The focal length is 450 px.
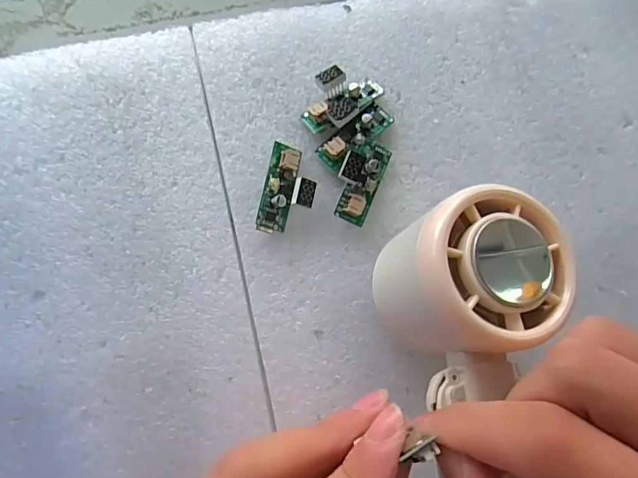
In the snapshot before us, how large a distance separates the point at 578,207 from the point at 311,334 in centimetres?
13.8

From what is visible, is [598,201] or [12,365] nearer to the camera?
[12,365]

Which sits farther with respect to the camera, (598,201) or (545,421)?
(598,201)

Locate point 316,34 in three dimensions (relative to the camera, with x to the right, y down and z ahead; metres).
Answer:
(-0.001, -0.098, 0.216)

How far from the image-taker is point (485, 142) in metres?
0.21

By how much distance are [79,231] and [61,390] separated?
67mm

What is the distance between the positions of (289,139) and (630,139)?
0.17m

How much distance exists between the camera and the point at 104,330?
0.620ft

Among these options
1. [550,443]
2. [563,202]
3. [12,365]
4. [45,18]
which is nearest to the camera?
[550,443]

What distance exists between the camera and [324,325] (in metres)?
0.19

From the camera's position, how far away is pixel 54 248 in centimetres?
19.3

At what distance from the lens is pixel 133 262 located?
19.4 cm

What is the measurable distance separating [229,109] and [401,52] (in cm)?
8.8

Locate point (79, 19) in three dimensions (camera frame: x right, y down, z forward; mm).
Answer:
(-130, -119, 245)

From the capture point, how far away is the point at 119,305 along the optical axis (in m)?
0.19

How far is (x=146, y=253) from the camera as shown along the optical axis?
19.5cm

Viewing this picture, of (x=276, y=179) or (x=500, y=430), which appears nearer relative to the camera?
(x=500, y=430)

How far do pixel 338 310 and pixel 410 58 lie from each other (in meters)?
0.13

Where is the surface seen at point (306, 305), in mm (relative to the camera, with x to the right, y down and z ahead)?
(-5, 29, 195)

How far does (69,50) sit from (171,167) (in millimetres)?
73

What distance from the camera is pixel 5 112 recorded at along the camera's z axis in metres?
0.20

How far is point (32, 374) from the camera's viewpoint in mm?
184

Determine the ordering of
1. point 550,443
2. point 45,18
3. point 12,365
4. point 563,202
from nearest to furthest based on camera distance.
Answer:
point 550,443 < point 12,365 < point 563,202 < point 45,18
